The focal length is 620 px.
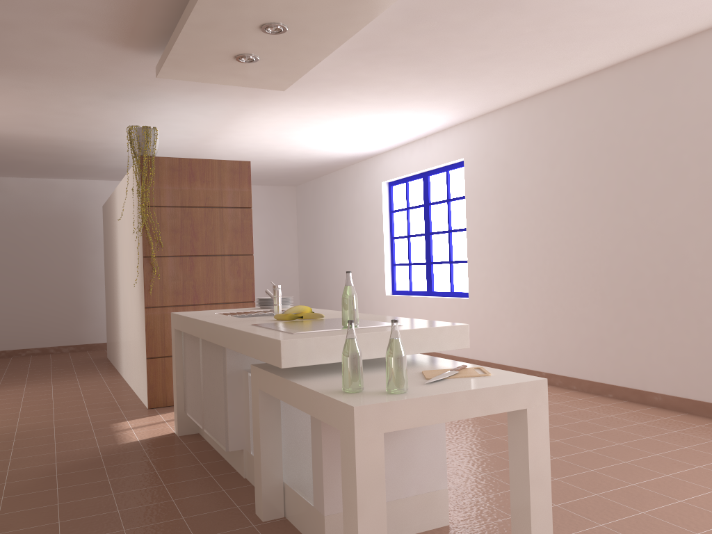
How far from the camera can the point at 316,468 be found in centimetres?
229

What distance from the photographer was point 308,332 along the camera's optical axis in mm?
2410

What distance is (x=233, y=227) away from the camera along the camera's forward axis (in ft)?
17.0

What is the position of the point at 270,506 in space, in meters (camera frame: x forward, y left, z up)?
(2.59, 0.36, -1.01)

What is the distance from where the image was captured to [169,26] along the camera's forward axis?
360 centimetres

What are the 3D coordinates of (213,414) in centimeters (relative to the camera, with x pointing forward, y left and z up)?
(330, 76, -79)

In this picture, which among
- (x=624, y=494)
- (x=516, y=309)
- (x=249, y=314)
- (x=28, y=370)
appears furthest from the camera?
(x=28, y=370)

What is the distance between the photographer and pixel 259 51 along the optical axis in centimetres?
366

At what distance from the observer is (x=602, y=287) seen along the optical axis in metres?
4.76

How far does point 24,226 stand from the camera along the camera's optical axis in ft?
28.4

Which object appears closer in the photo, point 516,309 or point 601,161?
point 601,161

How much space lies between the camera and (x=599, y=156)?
474cm

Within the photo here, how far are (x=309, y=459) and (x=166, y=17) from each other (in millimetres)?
2575

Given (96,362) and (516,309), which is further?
(96,362)

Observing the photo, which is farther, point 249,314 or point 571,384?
point 571,384

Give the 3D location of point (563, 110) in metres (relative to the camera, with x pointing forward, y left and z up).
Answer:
(5.06, -1.70, 1.28)

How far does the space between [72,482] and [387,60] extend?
129 inches

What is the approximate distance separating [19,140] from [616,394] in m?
6.12

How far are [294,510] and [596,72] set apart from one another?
395 centimetres

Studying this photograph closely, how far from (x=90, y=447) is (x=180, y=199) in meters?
2.06

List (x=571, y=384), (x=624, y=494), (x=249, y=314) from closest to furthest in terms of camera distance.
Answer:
(x=624, y=494) < (x=249, y=314) < (x=571, y=384)

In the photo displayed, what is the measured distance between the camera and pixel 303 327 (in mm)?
2582

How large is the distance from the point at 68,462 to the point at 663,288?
13.0 ft
